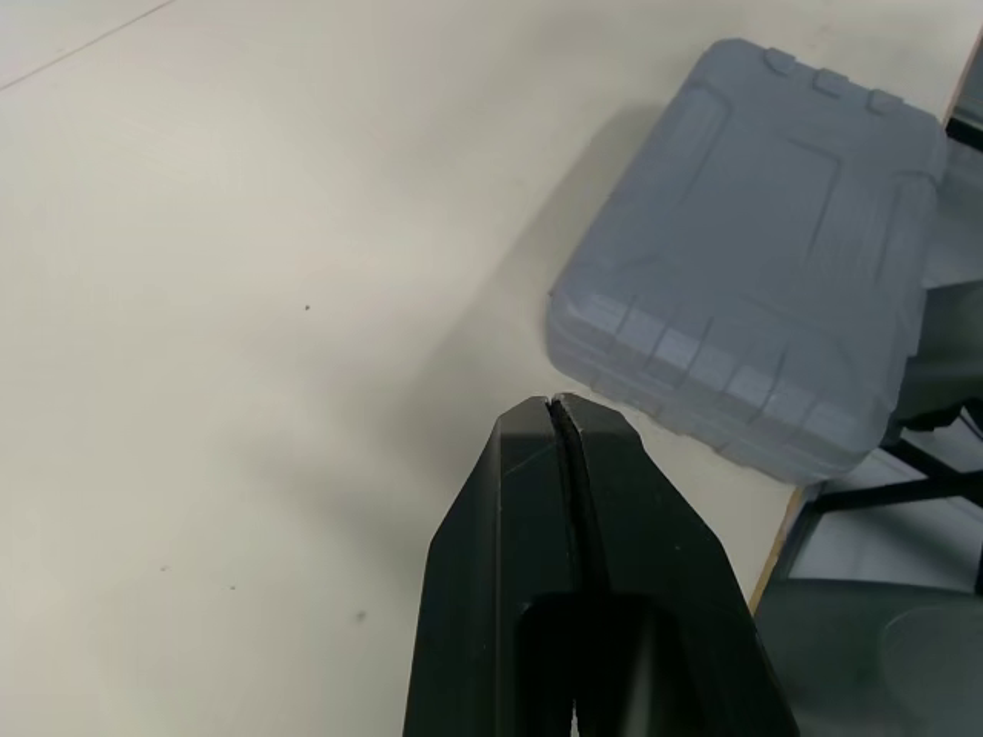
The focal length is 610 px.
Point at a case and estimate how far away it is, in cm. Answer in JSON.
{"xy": [753, 307], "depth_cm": 20.6}
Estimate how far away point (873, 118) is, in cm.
27.1
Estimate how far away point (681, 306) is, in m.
0.203
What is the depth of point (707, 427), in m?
0.213
